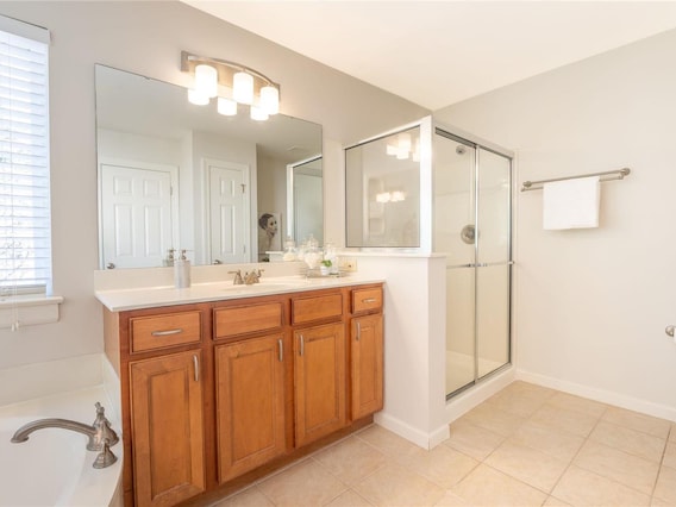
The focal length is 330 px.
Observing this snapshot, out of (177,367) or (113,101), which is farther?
(113,101)

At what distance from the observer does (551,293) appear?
104 inches

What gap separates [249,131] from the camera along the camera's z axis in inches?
83.4

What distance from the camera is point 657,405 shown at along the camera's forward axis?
2156mm

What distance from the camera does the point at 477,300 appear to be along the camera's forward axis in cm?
252

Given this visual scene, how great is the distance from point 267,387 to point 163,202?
3.57 ft

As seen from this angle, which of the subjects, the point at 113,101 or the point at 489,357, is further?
the point at 489,357

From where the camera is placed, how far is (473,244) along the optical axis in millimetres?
2464

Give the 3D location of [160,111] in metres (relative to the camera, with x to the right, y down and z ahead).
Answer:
(-0.96, -0.76, 1.81)

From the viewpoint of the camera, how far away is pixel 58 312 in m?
1.53

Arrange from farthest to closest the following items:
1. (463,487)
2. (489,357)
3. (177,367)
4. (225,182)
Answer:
1. (489,357)
2. (225,182)
3. (463,487)
4. (177,367)

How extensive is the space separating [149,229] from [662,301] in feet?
10.3

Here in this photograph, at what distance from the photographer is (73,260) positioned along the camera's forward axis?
1.56 metres

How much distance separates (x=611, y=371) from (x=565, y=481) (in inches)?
46.4

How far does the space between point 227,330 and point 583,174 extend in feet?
8.60

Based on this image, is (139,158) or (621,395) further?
(621,395)

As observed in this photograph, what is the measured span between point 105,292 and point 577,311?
3.06 meters

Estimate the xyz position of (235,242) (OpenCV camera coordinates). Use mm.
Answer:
(-621, -68, 2027)

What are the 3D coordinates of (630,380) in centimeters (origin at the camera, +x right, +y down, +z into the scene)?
(201, 87, 227)

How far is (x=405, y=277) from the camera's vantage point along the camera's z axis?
1982 millimetres

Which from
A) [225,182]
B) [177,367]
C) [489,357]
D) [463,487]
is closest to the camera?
[177,367]

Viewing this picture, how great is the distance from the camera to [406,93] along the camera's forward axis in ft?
9.86

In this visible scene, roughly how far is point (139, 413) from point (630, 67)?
342 cm
